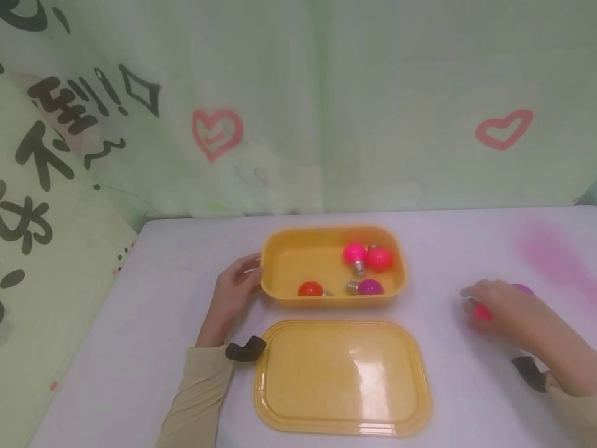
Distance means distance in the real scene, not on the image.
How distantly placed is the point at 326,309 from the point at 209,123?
421 millimetres

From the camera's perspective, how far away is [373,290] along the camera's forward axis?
1.732 feet

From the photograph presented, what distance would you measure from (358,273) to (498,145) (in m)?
0.353

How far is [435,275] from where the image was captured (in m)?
0.561

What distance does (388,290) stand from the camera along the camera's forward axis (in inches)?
20.83

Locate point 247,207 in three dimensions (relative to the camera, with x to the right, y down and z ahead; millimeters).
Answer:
(-117, -42, 688)

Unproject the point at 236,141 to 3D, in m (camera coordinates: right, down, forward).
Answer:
(-0.118, -0.176, 0.575)

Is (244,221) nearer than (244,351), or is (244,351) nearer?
(244,351)

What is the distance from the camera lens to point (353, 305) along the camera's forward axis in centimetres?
51.8

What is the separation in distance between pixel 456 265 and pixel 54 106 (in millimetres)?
777

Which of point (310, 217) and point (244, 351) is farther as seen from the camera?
point (310, 217)

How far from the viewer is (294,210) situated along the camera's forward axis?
0.698 metres

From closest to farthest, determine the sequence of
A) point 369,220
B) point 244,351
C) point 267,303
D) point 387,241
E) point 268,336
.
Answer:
1. point 244,351
2. point 268,336
3. point 267,303
4. point 387,241
5. point 369,220

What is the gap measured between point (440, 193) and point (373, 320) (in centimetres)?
33.0

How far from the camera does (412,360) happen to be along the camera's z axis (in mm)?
459

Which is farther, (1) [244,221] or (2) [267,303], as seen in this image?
(1) [244,221]

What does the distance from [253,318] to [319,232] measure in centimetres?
23.1

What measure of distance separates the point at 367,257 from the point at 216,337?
30.6 cm

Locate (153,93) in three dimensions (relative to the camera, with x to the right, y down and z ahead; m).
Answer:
(-0.213, -0.212, 0.437)

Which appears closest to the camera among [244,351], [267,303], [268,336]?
[244,351]

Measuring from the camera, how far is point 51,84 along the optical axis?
48.2 centimetres

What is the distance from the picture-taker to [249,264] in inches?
20.67

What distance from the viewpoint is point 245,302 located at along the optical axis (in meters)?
0.484
